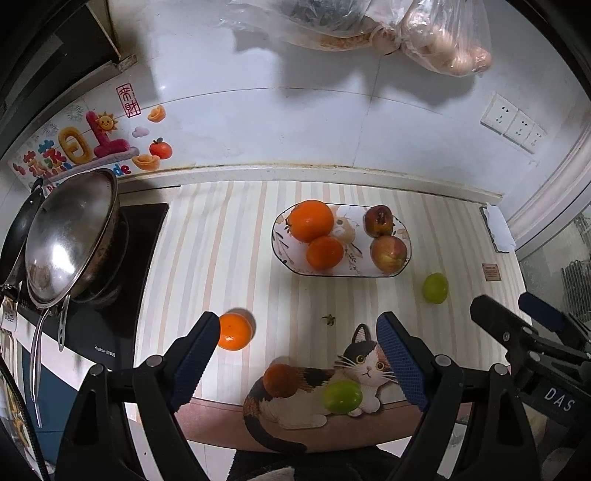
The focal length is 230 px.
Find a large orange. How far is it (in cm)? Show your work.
Location: (325, 252)
Edge pixels: (307, 260), (342, 245)
Size in the image = sqrt((342 - 307)**2 + (260 - 245)**2) = 38 px
Real size ~ 6.5 cm
Distance from the camera = focal length * real size / size in the image = 230 * 6.5 / 38 = 39.3 cm
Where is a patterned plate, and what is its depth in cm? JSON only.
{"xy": [290, 251], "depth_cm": 42.2}
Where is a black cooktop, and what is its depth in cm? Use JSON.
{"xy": [109, 323], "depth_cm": 33.7}
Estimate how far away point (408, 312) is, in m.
0.38
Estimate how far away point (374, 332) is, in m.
0.37
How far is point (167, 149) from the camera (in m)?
0.42
